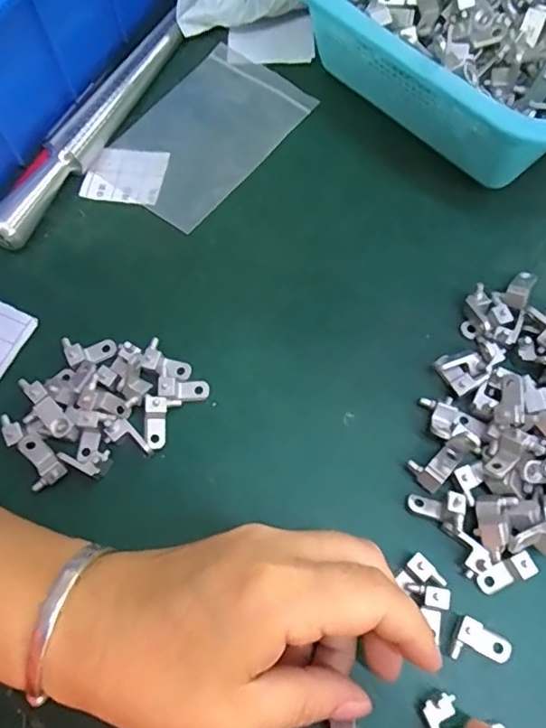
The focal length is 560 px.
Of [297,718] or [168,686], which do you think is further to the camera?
[297,718]

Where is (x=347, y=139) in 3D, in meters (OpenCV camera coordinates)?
(0.045, -0.135, 0.339)

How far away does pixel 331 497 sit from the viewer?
26.1 centimetres

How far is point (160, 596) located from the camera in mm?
181

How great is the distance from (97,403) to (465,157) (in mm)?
231

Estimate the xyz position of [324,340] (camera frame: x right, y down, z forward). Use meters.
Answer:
(0.026, -0.012, 0.288)

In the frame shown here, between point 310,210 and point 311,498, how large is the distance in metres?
0.162

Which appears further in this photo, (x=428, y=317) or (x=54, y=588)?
(x=428, y=317)

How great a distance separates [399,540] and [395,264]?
0.479 ft

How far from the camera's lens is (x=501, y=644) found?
23.2 centimetres

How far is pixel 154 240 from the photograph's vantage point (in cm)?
31.7

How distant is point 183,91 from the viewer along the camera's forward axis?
351 mm

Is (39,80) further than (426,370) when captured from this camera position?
Yes

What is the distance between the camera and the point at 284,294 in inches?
11.65

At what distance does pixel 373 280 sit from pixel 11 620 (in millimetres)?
224

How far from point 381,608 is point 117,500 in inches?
5.41

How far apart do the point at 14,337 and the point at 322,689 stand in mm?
222

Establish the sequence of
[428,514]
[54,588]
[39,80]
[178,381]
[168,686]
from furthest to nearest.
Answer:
[39,80] → [178,381] → [428,514] → [54,588] → [168,686]

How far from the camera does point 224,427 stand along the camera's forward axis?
27.2 cm

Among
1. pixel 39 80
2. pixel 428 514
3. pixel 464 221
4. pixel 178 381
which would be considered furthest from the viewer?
pixel 39 80

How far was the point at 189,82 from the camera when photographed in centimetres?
35.5

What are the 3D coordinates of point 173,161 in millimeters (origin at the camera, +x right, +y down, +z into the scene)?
(-59, -119, 333)

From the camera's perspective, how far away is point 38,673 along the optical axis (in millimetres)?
185
